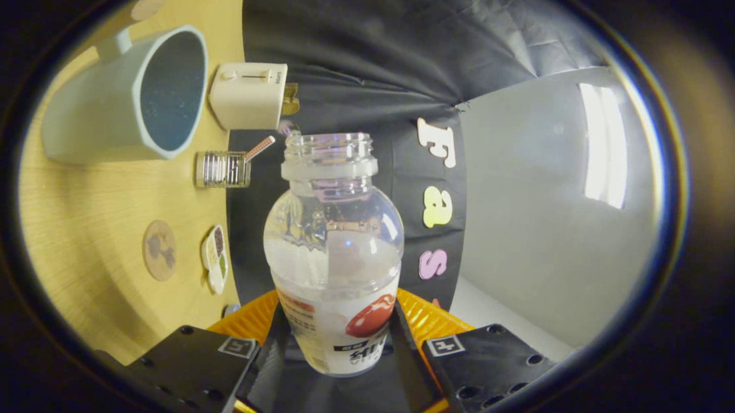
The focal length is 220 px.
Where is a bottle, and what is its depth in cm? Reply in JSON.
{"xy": [334, 228], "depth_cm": 8.3}
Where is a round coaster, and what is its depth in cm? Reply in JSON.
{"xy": [160, 242], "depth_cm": 17.2}
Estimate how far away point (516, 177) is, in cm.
123.6
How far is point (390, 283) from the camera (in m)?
0.091
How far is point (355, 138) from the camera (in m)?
0.085
